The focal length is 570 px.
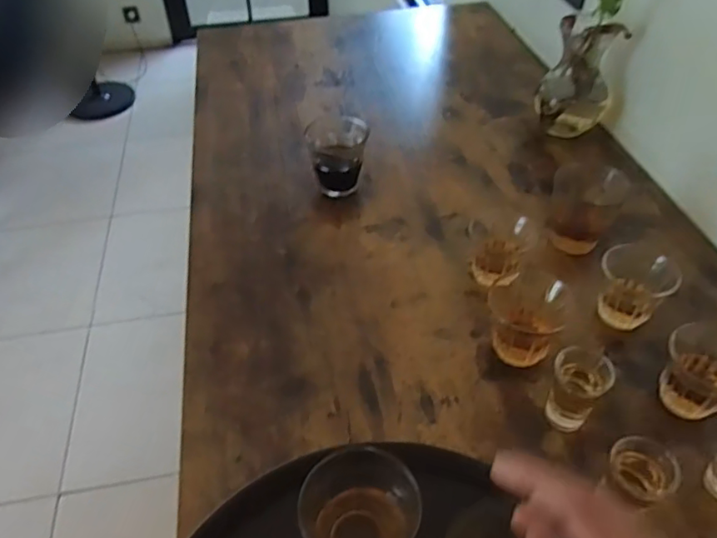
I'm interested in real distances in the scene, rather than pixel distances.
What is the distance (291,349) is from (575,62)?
1.775ft

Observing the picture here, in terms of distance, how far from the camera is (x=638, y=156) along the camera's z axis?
2.535 feet

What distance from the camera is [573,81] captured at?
30.71 inches

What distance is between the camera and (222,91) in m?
0.944

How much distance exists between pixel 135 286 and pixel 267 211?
5.604ft

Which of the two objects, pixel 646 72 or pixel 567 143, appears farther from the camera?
pixel 567 143

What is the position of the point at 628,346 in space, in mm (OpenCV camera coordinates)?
(266, 77, 569)

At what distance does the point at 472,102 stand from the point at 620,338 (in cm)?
45.8

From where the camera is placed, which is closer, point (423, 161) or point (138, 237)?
point (423, 161)

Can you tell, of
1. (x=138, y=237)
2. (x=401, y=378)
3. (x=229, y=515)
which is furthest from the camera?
(x=138, y=237)

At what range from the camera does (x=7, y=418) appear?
1.758 m

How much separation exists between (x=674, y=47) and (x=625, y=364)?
40.7cm

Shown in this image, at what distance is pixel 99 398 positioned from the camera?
181.6cm

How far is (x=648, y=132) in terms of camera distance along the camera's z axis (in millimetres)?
752

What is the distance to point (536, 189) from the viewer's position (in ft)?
2.423

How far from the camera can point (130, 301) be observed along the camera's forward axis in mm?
2194

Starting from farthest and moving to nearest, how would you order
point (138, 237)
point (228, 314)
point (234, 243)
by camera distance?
point (138, 237) → point (234, 243) → point (228, 314)

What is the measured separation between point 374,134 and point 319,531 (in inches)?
23.04

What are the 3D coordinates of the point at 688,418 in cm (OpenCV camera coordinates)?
(28.5, 12.9, 50.1)

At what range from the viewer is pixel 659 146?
0.737 meters

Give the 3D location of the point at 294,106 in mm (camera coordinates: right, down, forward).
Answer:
(-103, -261, 909)

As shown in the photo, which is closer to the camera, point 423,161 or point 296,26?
point 423,161

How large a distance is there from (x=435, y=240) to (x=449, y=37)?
643 millimetres
